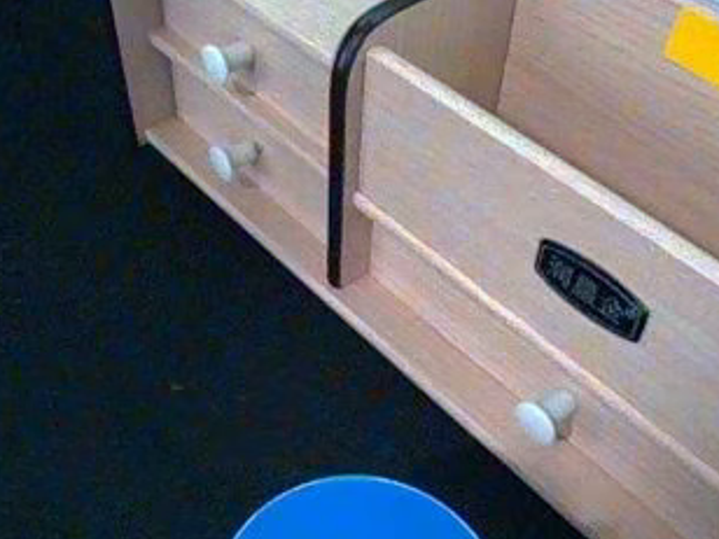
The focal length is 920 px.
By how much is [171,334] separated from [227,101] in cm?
7.8

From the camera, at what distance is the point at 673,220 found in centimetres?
25.8

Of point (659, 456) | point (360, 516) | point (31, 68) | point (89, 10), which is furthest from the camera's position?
point (89, 10)

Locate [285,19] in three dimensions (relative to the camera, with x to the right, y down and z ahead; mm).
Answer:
(-20, -68, 256)

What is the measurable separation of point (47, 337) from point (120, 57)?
0.103m

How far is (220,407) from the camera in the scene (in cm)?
26.8

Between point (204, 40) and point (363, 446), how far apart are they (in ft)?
0.454

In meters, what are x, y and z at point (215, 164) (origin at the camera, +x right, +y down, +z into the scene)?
(-0.049, -0.035, 0.311)

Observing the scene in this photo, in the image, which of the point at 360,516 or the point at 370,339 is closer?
the point at 360,516

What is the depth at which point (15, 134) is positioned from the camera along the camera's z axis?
13.92 inches

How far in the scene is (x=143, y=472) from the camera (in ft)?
0.823

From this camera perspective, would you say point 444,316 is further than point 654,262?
Yes

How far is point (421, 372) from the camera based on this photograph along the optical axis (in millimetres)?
271

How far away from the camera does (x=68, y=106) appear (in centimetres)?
36.7

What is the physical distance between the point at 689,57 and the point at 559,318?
0.072 metres

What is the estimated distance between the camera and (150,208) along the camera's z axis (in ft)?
1.070

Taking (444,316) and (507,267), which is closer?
(507,267)

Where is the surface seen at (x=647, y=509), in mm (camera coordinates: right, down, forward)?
(75, 63, 239)

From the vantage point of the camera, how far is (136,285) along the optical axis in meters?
0.300

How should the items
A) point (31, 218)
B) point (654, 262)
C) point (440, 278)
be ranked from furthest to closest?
1. point (31, 218)
2. point (440, 278)
3. point (654, 262)

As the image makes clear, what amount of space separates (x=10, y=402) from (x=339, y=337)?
10.1 cm

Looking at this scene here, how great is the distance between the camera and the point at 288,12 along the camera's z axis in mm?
259
